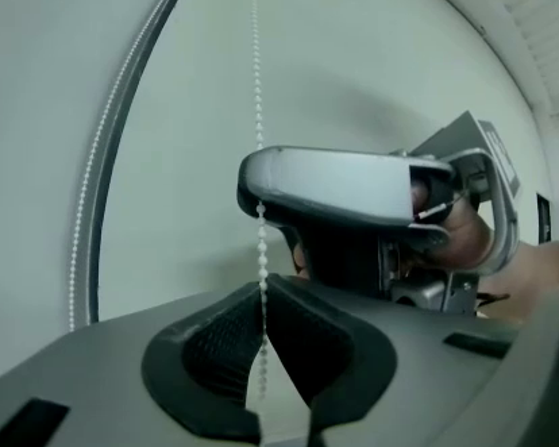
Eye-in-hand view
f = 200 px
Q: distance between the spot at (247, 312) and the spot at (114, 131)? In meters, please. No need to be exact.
about 0.19 metres
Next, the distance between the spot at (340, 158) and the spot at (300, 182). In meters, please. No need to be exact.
about 0.02 metres
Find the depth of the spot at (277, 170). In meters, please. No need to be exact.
about 0.08 metres
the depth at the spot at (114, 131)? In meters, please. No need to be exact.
about 0.14 metres
